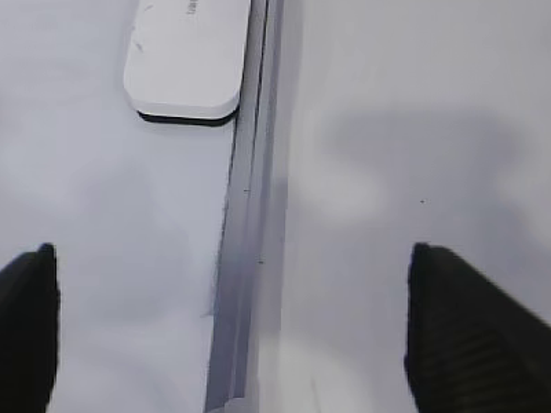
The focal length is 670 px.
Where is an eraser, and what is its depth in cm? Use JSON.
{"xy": [189, 29], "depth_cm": 36.4}
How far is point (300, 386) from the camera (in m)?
0.301
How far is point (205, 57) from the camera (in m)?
0.355
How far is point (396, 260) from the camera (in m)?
0.336
